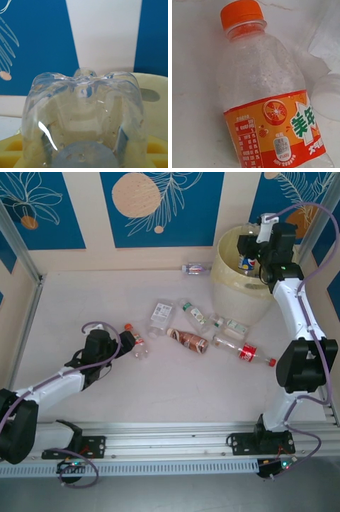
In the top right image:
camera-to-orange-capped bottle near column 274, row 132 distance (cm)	15
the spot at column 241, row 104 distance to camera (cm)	16
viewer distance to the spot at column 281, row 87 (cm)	16
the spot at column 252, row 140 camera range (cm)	15
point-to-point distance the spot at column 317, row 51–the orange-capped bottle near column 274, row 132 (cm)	13
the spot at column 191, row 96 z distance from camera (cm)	18
